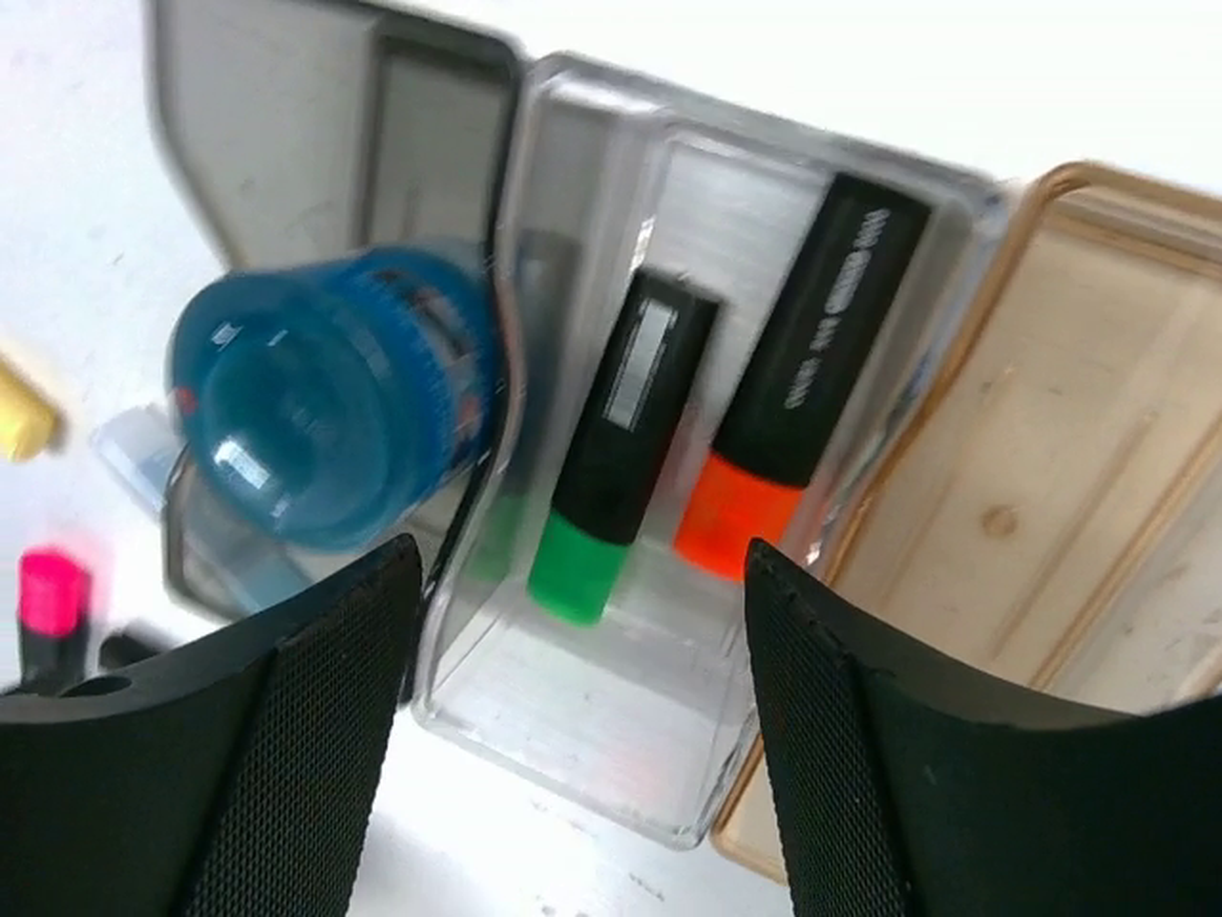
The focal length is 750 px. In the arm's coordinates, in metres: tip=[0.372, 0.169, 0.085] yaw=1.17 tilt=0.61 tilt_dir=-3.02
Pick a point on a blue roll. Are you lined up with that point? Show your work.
Blue roll: pixel (335, 411)
Spot straight below the gripper: (653, 465)
Error right in the picture ≈ -0.054 m
Error up in the picture ≈ 0.024 m
Picture right, in the arm's axes = (cos(yaw), sin(yaw)) = (cos(1.17), sin(1.17)) = (0.390, 0.921)
Picture up, in the arm's axes = (-sin(yaw), cos(yaw)) = (-0.921, 0.390)
Move = error right × picture right + error up × picture up = -0.054 × (0.390, 0.921) + 0.024 × (-0.921, 0.390) = (-0.043, -0.040) m
Target = tip + move = (0.372, 0.169) + (-0.043, -0.040) = (0.329, 0.129) m
Distance to move = √((-0.043)² + (-0.040)²) = 0.059 m
Lined up (within 0.02 m)? 0.059 ≥ 0.02, so no
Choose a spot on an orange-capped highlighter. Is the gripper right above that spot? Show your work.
Orange-capped highlighter: pixel (783, 402)
Spot straight below the gripper: (653, 465)
Error right in the picture ≈ 0.032 m
Error up in the picture ≈ 0.020 m
Picture right, in the arm's axes = (cos(yaw), sin(yaw)) = (cos(1.17), sin(1.17)) = (0.390, 0.921)
Picture up, in the arm's axes = (-sin(yaw), cos(yaw)) = (-0.921, 0.390)
Move = error right × picture right + error up × picture up = 0.032 × (0.390, 0.921) + 0.020 × (-0.921, 0.390) = (-0.006, 0.037) m
Target = tip + move = (0.372, 0.169) + (-0.006, 0.037) = (0.366, 0.206) m
Distance to move = √((-0.006)² + 0.037²) = 0.037 m
Lined up (within 0.02 m)? 0.037 ≥ 0.02, so no
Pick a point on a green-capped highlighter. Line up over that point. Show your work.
Green-capped highlighter: pixel (611, 478)
Spot straight below the gripper: (653, 465)
Error right in the picture ≈ -0.012 m
Error up in the picture ≈ -0.005 m
Picture right, in the arm's axes = (cos(yaw), sin(yaw)) = (cos(1.17), sin(1.17)) = (0.390, 0.921)
Picture up, in the arm's axes = (-sin(yaw), cos(yaw)) = (-0.921, 0.390)
Move = error right × picture right + error up × picture up = -0.012 × (0.390, 0.921) + (-0.005) × (-0.921, 0.390) = (0.000, -0.013) m
Target = tip + move = (0.372, 0.169) + (0.000, -0.013) = (0.372, 0.156) m
Distance to move = √(0.000² + (-0.013)²) = 0.013 m
Already lined up (within 0.02 m)? 0.013 < 0.02, so yes
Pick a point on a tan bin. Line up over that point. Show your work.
Tan bin: pixel (1032, 440)
Spot straight below the gripper: (653, 465)
Error right in the picture ≈ 0.090 m
Error up in the picture ≈ 0.012 m
Picture right, in the arm's axes = (cos(yaw), sin(yaw)) = (cos(1.17), sin(1.17)) = (0.390, 0.921)
Picture up, in the arm's axes = (-sin(yaw), cos(yaw)) = (-0.921, 0.390)
Move = error right × picture right + error up × picture up = 0.090 × (0.390, 0.921) + 0.012 × (-0.921, 0.390) = (0.024, 0.088) m
Target = tip + move = (0.372, 0.169) + (0.024, 0.088) = (0.396, 0.257) m
Distance to move = √(0.024² + 0.088²) = 0.091 m
Already lined up (within 0.02 m)? 0.091 ≥ 0.02, so no
